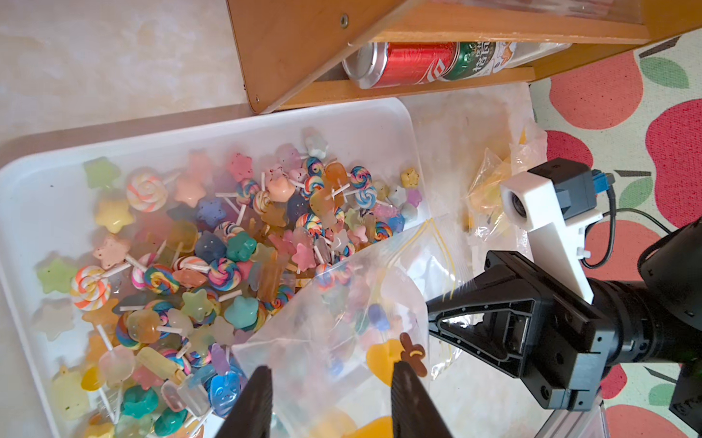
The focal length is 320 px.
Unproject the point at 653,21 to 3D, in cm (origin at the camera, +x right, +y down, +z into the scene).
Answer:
(37.5, -23.2, 42.1)

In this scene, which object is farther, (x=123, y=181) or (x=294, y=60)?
(x=123, y=181)

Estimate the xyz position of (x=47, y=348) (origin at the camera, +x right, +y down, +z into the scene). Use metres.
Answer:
(-0.204, 0.082, 0.207)

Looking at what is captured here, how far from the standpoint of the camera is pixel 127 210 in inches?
9.01

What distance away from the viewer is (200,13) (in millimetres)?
260

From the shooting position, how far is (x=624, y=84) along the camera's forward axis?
0.54 meters

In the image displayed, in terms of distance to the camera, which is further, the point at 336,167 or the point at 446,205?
the point at 446,205

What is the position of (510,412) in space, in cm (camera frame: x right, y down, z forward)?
(23.9, 27.4, 53.3)

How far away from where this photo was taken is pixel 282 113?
297 mm

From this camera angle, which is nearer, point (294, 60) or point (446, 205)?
point (294, 60)

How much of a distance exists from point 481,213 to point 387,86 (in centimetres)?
25.5

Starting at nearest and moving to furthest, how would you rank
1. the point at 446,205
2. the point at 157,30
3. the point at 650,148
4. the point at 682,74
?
the point at 157,30 < the point at 446,205 < the point at 682,74 < the point at 650,148

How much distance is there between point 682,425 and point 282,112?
838mm

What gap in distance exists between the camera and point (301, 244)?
27.2 cm

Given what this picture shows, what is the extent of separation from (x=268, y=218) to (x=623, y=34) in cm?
43.0

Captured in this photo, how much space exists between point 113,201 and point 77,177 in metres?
0.03

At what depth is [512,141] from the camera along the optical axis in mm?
543

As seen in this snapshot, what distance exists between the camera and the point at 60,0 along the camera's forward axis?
20.4cm

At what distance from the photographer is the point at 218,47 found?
26.9 centimetres

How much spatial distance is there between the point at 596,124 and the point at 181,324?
690 millimetres

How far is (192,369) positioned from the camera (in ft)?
0.78

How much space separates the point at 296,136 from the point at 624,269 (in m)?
0.64

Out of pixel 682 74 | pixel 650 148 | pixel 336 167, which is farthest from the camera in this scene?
pixel 650 148
